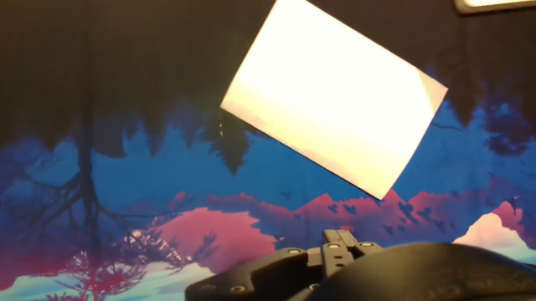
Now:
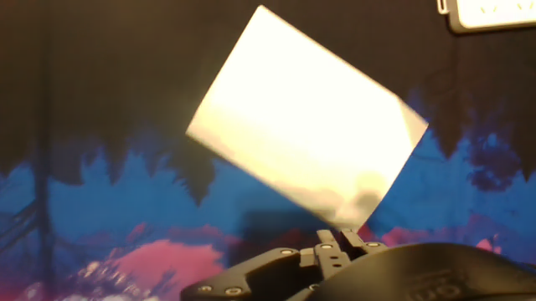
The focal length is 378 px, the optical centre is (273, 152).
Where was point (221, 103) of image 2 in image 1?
[253, 79]
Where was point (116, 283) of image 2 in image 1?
[159, 250]
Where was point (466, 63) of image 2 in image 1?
[474, 40]
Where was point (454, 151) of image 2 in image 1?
[470, 120]
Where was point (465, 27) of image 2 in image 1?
[469, 6]
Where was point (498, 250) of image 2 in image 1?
[520, 212]
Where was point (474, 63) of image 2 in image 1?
[481, 39]
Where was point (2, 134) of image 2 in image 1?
[50, 111]
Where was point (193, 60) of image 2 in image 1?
[226, 41]
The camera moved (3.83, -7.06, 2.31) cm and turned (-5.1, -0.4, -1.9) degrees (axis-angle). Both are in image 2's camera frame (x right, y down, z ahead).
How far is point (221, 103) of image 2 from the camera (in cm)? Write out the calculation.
Same point in image 1: (253, 79)
Lens distortion: small
Without the rotation = (253, 79) rotated by (5.1, 0.4, 1.9) degrees = (258, 43)
Shift in y = 43 - 103 = -60 px
Pixels from centre = 43 - 152 = -109 px
Depth = (focal length × move down - pixels from centre × move ahead) / shift = (378 × (-7.06) - (-109) × 2.31) / (-60) = (-2668.68 - (-251.79)) / (-60) = -2416.89 / (-60) = 40.3 cm
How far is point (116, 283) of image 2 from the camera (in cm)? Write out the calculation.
Same point in image 1: (159, 250)
Lens distortion: small
Without the rotation = (159, 250) rotated by (5.1, 0.4, 1.9) degrees = (161, 211)
Shift in y = 211 - 283 = -72 px
Pixels from centre = 211 - 152 = 59 px
Depth = (focal length × move down - pixels from centre × move ahead) / shift = (378 × (-7.06) - 59 × 2.31) / (-72) = (-2668.68 - 136.29) / (-72) = -2804.97 / (-72) = 39.0 cm
